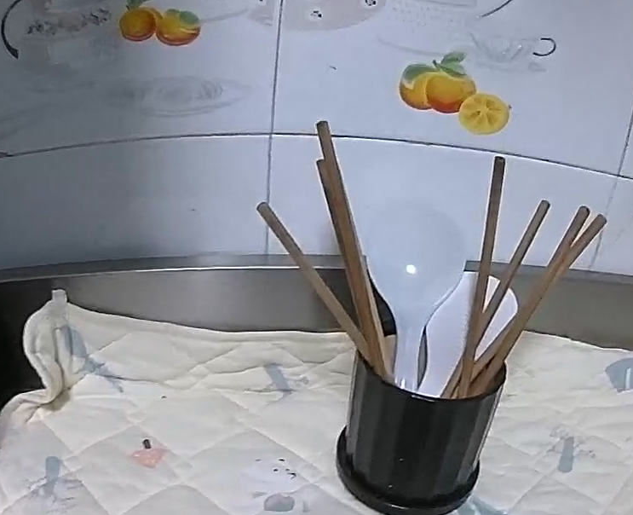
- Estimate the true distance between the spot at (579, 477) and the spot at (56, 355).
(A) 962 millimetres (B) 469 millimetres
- (B) 469 millimetres
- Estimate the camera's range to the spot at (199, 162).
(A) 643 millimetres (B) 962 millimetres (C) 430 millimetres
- (C) 430 millimetres
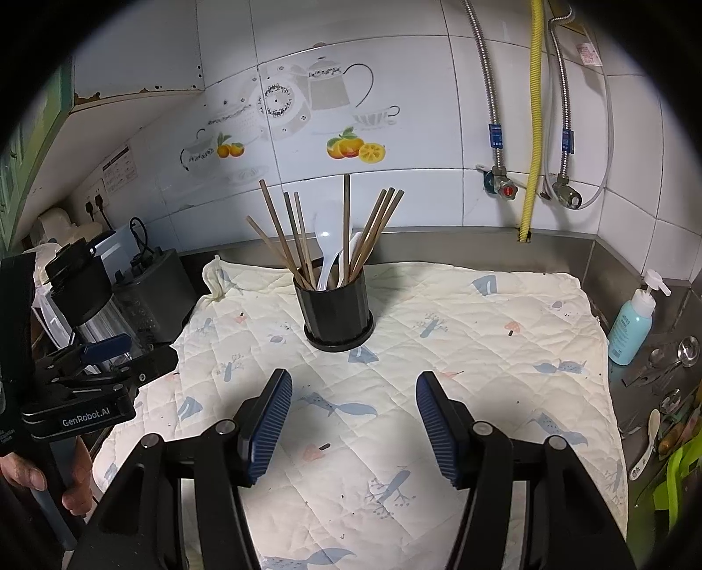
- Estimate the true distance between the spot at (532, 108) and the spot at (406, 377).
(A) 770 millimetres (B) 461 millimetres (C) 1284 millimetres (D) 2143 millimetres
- (B) 461 millimetres
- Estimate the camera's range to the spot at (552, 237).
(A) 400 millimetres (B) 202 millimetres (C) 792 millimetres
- (A) 400 millimetres
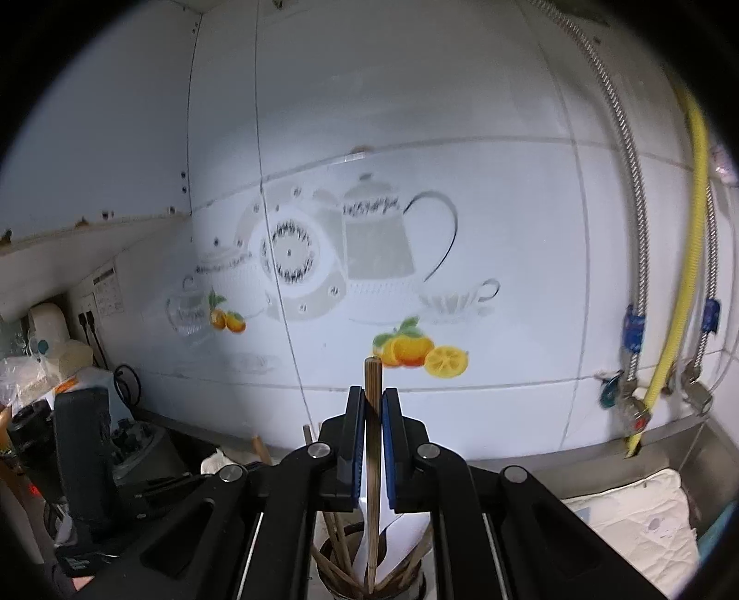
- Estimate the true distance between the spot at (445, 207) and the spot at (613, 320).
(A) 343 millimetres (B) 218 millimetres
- (B) 218 millimetres
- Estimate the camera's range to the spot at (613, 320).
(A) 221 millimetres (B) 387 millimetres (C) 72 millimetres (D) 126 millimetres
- (A) 221 millimetres
